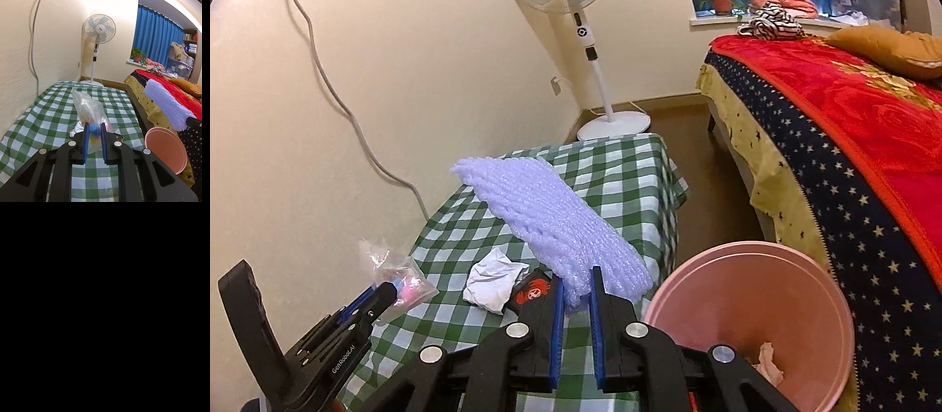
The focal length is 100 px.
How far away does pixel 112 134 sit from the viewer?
3.76 inches

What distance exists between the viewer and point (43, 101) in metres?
0.373

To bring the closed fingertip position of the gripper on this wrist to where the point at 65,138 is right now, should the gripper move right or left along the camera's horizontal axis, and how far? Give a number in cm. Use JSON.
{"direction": "left", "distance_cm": 9.6}

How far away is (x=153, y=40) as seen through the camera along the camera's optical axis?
1764 millimetres

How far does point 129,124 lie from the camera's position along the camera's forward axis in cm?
35.6

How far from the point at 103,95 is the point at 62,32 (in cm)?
50.0

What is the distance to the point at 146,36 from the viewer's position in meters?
1.751

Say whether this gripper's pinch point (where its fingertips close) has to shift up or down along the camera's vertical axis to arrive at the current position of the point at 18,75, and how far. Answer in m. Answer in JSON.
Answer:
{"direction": "up", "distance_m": 0.124}

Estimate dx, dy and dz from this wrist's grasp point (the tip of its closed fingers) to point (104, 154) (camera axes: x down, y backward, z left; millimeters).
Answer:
(9, 59, -12)

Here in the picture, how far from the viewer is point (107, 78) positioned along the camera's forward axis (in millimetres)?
1659

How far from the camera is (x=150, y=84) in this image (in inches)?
6.64

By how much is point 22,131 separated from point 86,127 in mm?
246

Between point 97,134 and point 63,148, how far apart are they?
0.055m

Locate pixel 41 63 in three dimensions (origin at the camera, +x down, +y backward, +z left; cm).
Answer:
(-18.2, -36.7, 28.1)

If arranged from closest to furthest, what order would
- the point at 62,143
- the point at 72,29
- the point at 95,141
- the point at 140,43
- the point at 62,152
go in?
the point at 62,152 → the point at 95,141 → the point at 62,143 → the point at 72,29 → the point at 140,43

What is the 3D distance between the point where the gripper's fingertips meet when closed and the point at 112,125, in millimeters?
224

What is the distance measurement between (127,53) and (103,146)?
1661 millimetres

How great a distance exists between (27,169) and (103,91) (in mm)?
562

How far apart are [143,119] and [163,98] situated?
0.617m

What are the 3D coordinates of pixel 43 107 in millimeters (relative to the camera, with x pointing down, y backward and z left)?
(25, -337, 232)

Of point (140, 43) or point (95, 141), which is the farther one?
point (140, 43)

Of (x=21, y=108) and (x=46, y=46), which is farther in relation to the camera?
(x=46, y=46)

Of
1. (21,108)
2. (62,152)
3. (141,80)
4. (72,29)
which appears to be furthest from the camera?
(141,80)

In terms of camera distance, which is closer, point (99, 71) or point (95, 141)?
point (95, 141)

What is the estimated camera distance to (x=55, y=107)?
36.5cm

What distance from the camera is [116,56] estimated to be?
1.462m

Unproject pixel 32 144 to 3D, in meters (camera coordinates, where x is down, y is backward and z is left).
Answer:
(0.122, -0.195, 0.187)
